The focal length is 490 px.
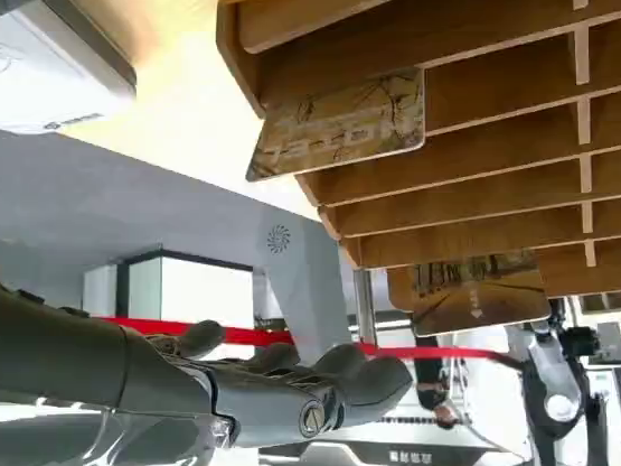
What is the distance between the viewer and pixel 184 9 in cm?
23.1

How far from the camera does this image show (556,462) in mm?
1650

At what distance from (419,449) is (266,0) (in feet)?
28.951

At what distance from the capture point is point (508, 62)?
17.1cm

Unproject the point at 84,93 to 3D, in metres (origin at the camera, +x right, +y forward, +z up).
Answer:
(-0.116, 0.241, 0.072)

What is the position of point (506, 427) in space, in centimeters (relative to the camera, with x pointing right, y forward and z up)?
(267.8, 679.9, -267.0)

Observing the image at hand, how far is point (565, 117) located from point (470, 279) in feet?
0.265

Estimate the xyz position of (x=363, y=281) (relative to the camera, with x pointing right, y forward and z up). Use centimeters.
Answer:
(21.6, 204.9, -20.4)

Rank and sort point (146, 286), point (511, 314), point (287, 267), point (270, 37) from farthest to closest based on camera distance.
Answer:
point (146, 286)
point (287, 267)
point (511, 314)
point (270, 37)

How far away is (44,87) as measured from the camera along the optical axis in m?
0.234

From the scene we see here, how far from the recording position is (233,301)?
4.035 meters

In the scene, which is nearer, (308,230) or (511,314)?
(511,314)

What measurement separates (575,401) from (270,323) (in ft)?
11.361

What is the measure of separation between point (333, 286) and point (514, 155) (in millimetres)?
1366

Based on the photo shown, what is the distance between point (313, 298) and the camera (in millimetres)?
1434

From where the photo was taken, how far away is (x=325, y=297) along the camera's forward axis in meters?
1.480

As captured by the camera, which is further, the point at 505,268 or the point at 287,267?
the point at 287,267

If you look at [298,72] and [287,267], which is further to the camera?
[287,267]

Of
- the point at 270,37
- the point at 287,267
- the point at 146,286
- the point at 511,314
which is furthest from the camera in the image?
the point at 146,286

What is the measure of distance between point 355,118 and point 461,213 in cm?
8.2

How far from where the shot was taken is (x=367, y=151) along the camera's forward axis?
137 mm

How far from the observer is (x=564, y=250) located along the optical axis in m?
0.241

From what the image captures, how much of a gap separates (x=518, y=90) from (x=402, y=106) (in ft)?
0.157
